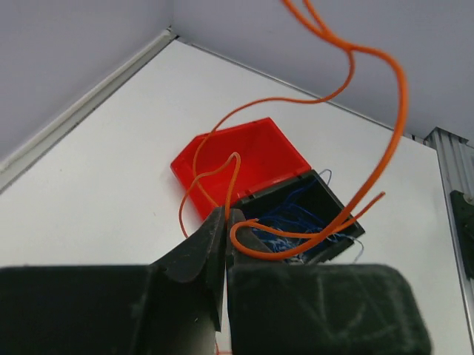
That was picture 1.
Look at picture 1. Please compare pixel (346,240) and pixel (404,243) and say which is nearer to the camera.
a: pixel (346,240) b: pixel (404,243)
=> a: pixel (346,240)
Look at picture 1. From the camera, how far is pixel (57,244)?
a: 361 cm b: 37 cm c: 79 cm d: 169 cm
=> b: 37 cm
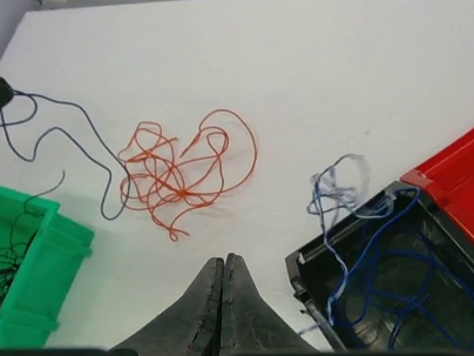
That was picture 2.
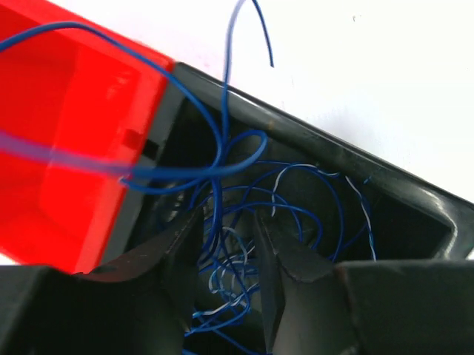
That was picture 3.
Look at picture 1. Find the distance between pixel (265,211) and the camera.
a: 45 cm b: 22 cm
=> a: 45 cm
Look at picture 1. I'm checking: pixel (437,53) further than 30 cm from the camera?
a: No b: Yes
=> b: Yes
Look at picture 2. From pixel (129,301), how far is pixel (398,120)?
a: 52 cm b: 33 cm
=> b: 33 cm
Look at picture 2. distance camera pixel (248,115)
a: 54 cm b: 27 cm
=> a: 54 cm
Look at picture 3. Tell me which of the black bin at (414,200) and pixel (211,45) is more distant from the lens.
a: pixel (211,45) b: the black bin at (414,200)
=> a: pixel (211,45)
